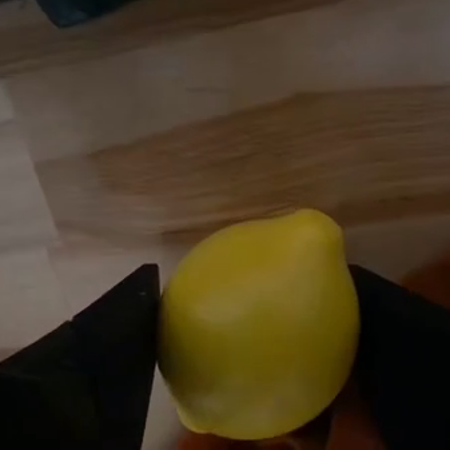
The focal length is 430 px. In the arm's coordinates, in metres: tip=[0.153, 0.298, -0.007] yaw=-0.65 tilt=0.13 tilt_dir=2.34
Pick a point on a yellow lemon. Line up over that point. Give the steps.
Yellow lemon: pixel (259, 323)
Spot straight below the gripper: (252, 289)
Error right in the picture ≈ 0.002 m
Error up in the picture ≈ 0.007 m (as if seen from straight overhead; perspective puts the point's pixel below the landing spot)
Picture right, in the arm's axes = (cos(yaw), sin(yaw)) = (cos(-0.65), sin(-0.65)) = (0.796, -0.605)
Picture up, in the arm's axes = (-sin(yaw), cos(yaw)) = (0.605, 0.796)
Move = error right · picture right + error up · picture up = 0.002 · (0.796, -0.605) + 0.007 · (0.605, 0.796) = (0.006, 0.004) m
Target = tip + move = (0.153, 0.298) + (0.006, 0.004) = (0.159, 0.302) m
Length of the move = √(0.006² + 0.004²) = 0.007 m
Lined up before moving (within 0.02 m)? 0.007 < 0.02, so yes
